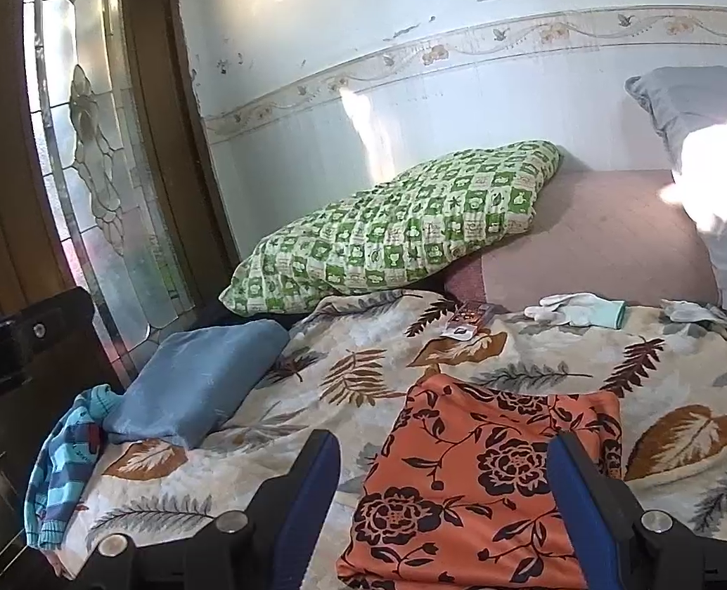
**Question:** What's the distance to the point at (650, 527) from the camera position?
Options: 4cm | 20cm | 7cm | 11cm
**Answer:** 7cm

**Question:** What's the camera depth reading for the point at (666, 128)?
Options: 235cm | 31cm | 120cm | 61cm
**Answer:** 61cm

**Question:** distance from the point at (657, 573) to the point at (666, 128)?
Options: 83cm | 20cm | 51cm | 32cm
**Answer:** 83cm

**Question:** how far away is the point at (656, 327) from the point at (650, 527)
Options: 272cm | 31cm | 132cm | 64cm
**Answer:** 64cm

